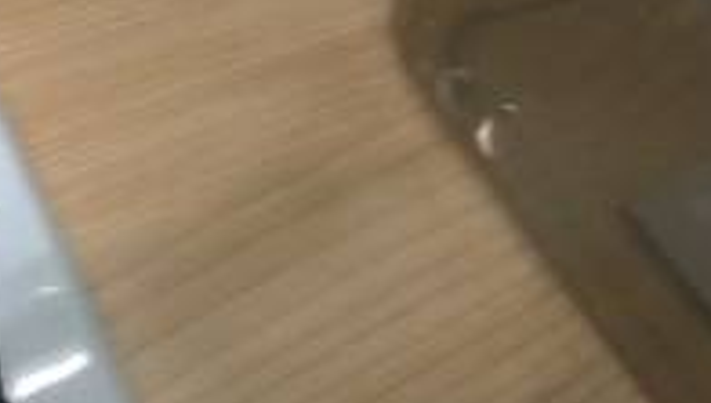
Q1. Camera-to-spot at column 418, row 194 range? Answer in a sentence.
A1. It's 6.6 inches away.

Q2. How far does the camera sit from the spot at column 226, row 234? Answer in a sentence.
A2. That's 6.1 inches.

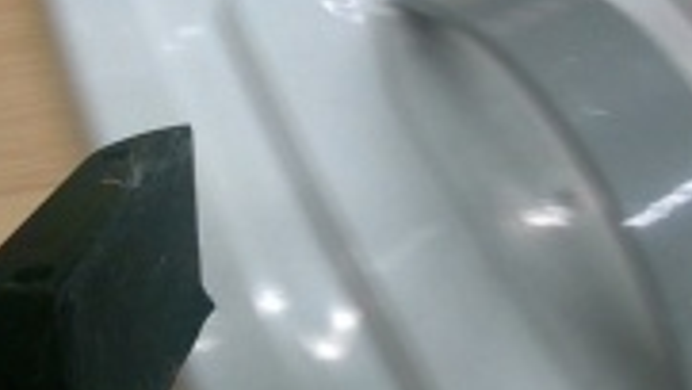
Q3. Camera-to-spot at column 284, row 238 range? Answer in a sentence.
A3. It's 6.7 inches away.

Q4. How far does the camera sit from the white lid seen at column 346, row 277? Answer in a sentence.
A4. That's 6.6 inches.

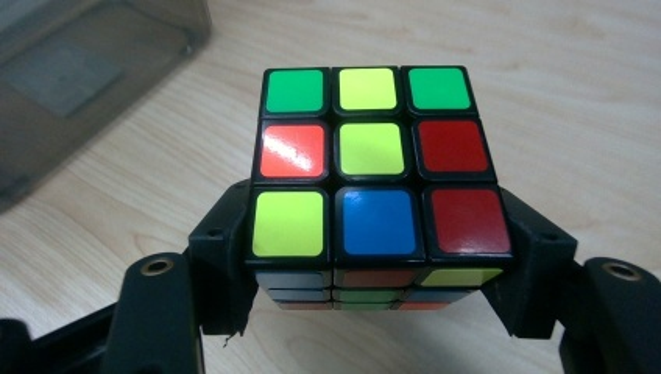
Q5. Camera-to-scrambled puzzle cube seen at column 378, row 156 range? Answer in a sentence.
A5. It's 3.2 inches away.

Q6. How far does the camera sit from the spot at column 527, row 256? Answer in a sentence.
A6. That's 2.7 inches.

